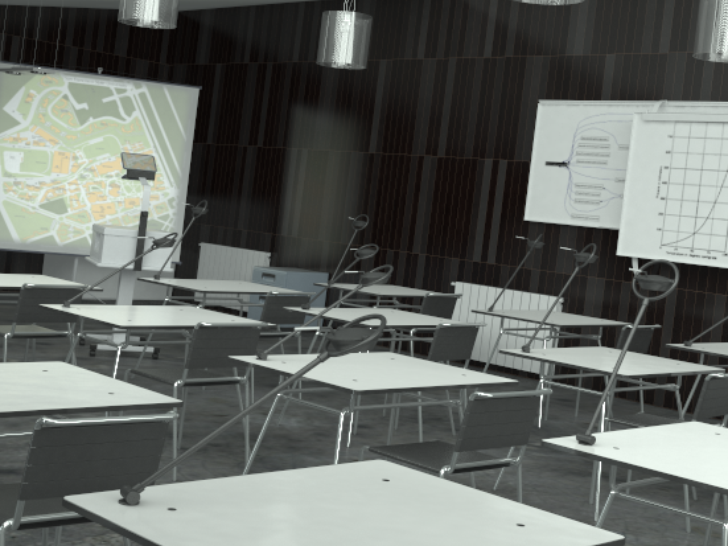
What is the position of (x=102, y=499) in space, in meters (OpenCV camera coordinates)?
(-0.51, 0.44, 2.30)

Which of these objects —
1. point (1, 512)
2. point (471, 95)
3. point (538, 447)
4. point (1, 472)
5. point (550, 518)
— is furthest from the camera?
point (471, 95)

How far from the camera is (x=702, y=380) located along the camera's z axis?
28.0 ft

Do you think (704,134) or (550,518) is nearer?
(550,518)

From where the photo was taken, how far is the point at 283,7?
11889 mm

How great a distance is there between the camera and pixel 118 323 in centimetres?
508

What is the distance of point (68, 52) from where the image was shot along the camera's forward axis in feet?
40.2

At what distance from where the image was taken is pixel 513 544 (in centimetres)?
231

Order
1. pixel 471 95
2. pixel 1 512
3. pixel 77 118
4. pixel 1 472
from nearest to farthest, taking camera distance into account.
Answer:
pixel 1 512, pixel 1 472, pixel 471 95, pixel 77 118

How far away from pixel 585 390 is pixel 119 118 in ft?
23.7

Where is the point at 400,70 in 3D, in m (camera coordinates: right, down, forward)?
(0.34, -1.86, 10.69)

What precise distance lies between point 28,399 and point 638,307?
21.1 feet

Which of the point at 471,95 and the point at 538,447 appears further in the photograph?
the point at 471,95

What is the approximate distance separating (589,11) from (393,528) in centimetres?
766

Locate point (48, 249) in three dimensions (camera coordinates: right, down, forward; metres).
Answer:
(-3.05, -0.23, 11.26)

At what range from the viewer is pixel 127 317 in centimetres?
531

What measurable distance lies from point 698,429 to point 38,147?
860cm

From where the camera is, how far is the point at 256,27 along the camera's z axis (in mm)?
12155

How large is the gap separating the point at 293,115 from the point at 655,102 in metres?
4.06

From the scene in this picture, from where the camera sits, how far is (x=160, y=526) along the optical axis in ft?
7.10

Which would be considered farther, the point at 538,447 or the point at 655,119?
the point at 655,119

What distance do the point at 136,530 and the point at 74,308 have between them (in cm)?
348

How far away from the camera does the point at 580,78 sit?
9339 millimetres
